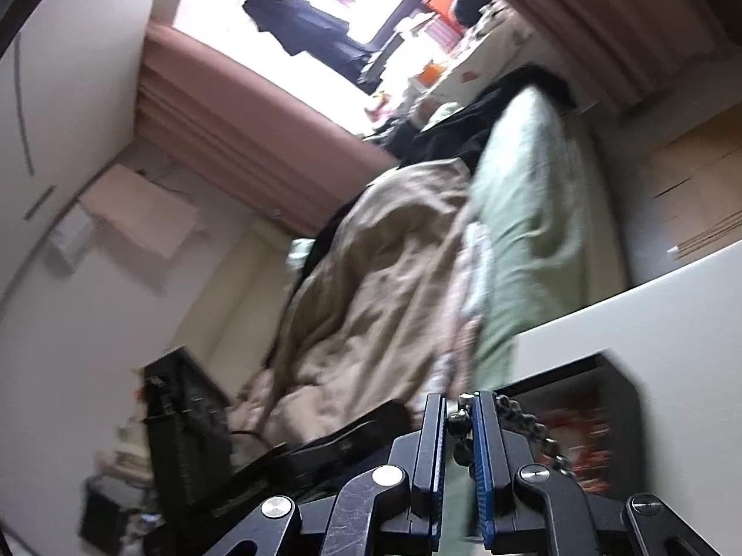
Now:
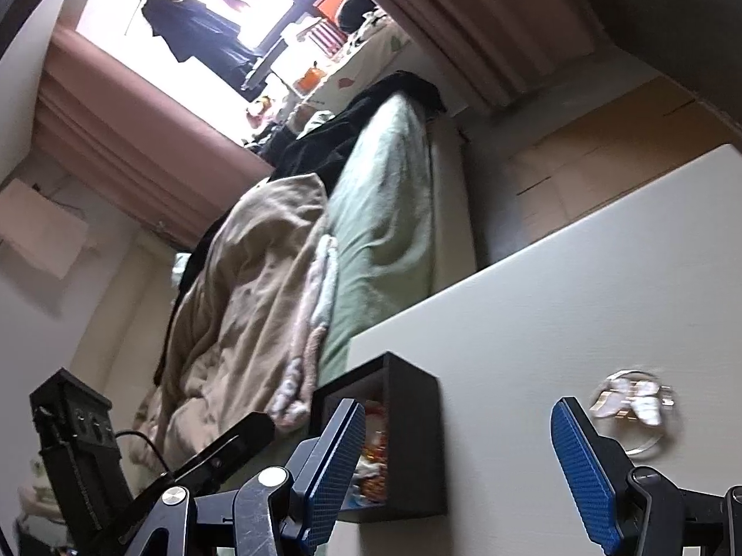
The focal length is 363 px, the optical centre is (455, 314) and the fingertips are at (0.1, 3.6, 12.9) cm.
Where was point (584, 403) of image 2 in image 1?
out of view
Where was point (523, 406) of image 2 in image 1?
out of view
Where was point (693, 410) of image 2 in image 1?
out of view
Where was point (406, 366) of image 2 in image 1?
[620, 366]
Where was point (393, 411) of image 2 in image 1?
[614, 419]
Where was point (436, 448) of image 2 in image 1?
[643, 465]
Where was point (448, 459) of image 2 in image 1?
[654, 473]
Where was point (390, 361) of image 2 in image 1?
[604, 362]
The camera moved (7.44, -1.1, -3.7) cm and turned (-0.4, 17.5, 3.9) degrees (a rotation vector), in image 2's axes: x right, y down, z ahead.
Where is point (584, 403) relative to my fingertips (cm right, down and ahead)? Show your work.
Same point in image 1: out of view, so can't triangulate
Estimated depth ≈ 20.7 cm
Right of the camera ≈ 7.9 cm
Down from the camera ≈ 5.5 cm
Offset = (right, down, depth) − fingertips = (7.9, 5.5, 20.7) − (0.1, 3.6, 12.9) = (7.8, 1.9, 7.8) cm
If I closed now, would that point be between the fingertips? no
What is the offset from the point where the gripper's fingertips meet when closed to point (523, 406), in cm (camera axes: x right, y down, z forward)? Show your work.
Same point in image 1: out of view, so can't triangulate
Estimated depth ≈ 23.5 cm
Right of the camera ≈ 4.6 cm
Down from the camera ≈ 6.2 cm
Offset = (right, down, depth) − fingertips = (4.6, 6.2, 23.5) − (0.1, 3.6, 12.9) = (4.5, 2.6, 10.6) cm
If I closed now, would that point be between the fingertips? no
